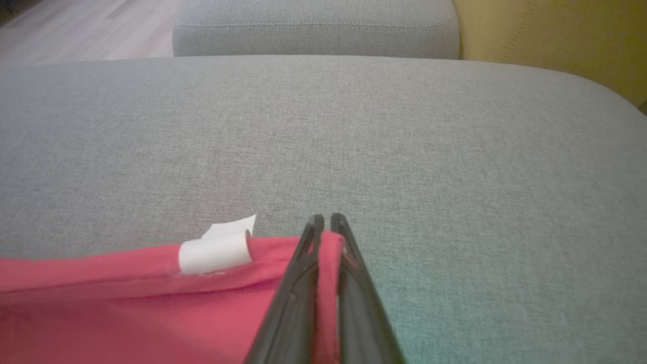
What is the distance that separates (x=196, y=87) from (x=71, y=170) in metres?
0.13

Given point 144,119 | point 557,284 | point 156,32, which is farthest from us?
point 156,32

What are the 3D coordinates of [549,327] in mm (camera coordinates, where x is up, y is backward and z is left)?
(-71, -133, -127)

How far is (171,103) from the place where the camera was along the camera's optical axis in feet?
0.78

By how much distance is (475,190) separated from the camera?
0.584ft

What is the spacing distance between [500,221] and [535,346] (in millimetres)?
75

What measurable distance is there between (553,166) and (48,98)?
50.4cm

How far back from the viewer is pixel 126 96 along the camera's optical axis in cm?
25.1

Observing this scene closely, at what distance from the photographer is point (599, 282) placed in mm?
145

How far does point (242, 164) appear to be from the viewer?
0.627 ft

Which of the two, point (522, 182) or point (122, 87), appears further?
point (122, 87)

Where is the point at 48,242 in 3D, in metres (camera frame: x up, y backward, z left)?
(-0.028, -0.162, 0.189)

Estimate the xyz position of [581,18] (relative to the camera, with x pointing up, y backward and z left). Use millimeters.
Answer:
(240, -299, -338)

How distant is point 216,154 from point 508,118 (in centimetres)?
25.8

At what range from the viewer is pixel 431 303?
14.0 centimetres

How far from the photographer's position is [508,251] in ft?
0.51

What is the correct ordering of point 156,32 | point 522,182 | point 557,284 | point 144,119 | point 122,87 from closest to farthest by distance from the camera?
1. point 557,284
2. point 522,182
3. point 144,119
4. point 122,87
5. point 156,32

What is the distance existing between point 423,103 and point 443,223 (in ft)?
0.42

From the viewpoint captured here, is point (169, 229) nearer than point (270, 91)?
Yes

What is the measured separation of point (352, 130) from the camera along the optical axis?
0.691ft

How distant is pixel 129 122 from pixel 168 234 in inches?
5.38

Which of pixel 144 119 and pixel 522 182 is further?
pixel 144 119

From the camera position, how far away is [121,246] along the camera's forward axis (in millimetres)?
158
